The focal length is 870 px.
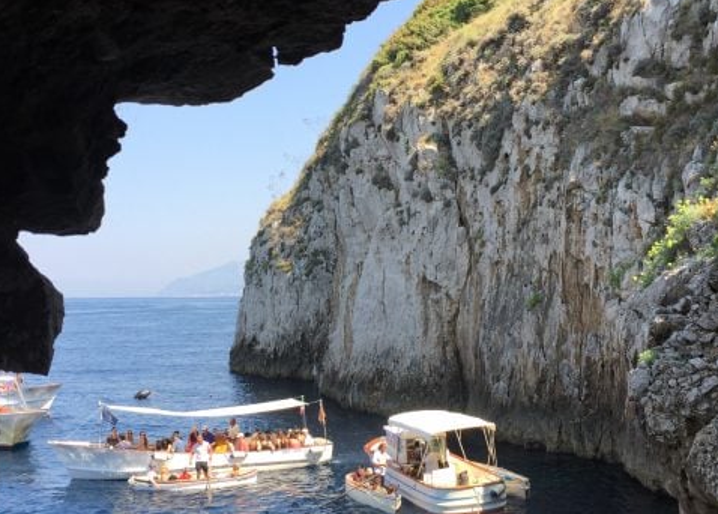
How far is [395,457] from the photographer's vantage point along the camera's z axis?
3536 cm

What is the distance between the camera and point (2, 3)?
7.21m

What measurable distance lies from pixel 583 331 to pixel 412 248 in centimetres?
1639

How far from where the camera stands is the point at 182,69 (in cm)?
1014

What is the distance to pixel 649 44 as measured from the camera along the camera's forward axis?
123ft

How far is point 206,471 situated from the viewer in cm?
3893

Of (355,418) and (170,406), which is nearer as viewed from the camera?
(355,418)

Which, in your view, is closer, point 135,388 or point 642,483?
point 642,483

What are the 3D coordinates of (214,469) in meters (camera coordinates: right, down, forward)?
(-6.49, 9.50, 39.37)

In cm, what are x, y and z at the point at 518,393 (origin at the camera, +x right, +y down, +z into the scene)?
(781, 662, 4268)

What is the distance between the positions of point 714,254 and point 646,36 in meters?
25.1

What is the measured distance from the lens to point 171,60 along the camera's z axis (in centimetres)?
989

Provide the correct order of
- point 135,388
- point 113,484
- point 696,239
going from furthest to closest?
1. point 135,388
2. point 113,484
3. point 696,239

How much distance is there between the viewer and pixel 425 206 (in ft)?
171

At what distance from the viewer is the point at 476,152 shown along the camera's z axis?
4777cm

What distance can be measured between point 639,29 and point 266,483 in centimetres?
2608

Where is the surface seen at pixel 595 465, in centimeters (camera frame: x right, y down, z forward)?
(980, 860, 3631)

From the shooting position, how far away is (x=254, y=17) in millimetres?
9057

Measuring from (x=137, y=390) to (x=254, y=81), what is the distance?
72.6 m

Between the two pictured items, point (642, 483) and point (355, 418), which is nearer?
point (642, 483)

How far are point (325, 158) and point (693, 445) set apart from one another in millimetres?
57311

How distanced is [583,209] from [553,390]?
8.48 metres

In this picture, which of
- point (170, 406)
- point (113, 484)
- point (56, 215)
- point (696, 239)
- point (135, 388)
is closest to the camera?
point (56, 215)
